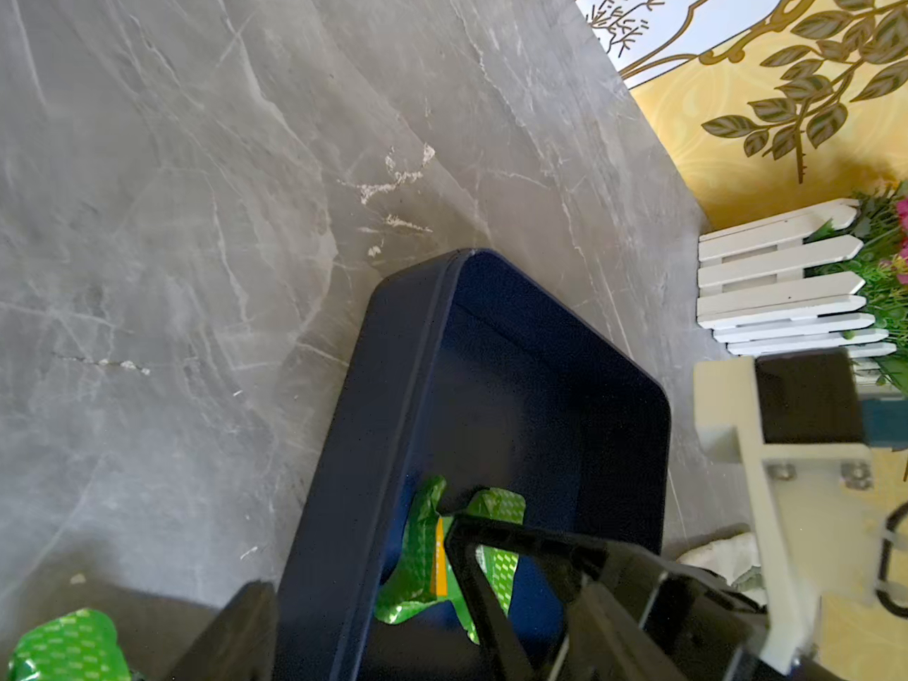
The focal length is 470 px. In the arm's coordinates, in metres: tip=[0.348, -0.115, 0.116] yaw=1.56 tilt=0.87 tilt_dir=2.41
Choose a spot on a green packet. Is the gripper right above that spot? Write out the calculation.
Green packet: pixel (422, 582)
Going straight down, the gripper lands at: (237, 519)
Error right in the picture ~ 0.080 m
Error up in the picture ~ -0.033 m
Picture right, in the arm's axes = (cos(yaw), sin(yaw)) = (cos(1.56), sin(1.56)) = (0.011, 1.000)
Picture up, in the arm's axes = (-sin(yaw), cos(yaw)) = (-1.000, 0.011)
Move = error right * picture right + error up * picture up = 0.080 * (0.011, 1.000) + (-0.033) * (-1.000, 0.011) = (0.034, 0.080) m
Target = tip + move = (0.348, -0.115) + (0.034, 0.080) = (0.382, -0.035) m
Distance to move = sqrt(0.034**2 + 0.080**2) = 0.087 m
Lined up (within 0.02 m)? 0.087 >= 0.02, so no
